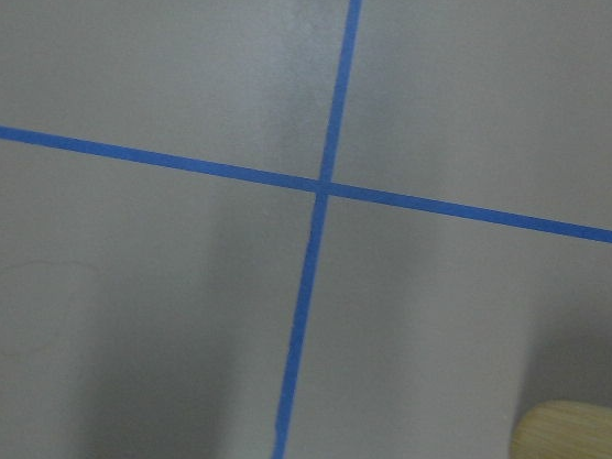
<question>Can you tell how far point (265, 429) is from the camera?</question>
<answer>35.7 cm</answer>
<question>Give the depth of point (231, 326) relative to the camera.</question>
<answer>37.0 cm</answer>
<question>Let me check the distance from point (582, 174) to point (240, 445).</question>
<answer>33.6 cm</answer>
